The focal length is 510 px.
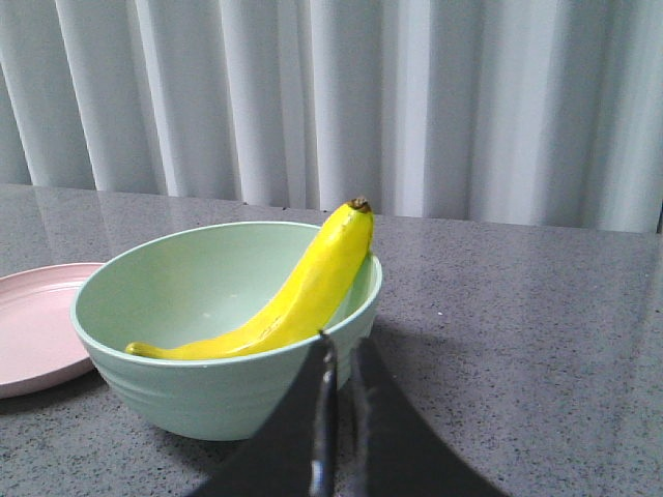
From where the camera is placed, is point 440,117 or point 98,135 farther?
point 98,135

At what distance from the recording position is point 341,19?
64.6 cm

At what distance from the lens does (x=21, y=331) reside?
46.0cm

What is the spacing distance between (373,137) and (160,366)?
1.712ft

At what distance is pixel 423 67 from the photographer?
634 mm

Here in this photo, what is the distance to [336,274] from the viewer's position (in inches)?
13.93

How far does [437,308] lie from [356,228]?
17.0 centimetres

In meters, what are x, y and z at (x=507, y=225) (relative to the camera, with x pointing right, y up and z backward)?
(0.226, 0.016, -0.670)

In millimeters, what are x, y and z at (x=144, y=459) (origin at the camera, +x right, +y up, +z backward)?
(-120, -139, -321)

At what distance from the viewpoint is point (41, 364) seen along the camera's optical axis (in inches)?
16.11

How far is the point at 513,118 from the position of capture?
25.05 inches

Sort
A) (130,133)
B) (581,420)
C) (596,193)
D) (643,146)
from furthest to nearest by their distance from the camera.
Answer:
1. (130,133)
2. (596,193)
3. (643,146)
4. (581,420)

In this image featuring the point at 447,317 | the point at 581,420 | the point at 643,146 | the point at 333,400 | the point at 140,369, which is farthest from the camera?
the point at 643,146

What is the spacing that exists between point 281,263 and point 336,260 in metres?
0.087

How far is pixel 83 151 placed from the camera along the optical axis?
89.8 centimetres

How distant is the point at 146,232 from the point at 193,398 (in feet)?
1.580

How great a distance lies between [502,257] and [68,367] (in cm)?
44.2

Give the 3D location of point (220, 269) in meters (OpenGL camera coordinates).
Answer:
(-0.097, -0.027, -0.425)

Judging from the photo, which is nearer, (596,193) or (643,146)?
(643,146)

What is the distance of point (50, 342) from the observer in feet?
1.446

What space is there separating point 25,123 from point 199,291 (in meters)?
0.653

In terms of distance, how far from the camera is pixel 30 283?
20.33 inches

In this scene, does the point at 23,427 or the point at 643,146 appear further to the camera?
the point at 643,146
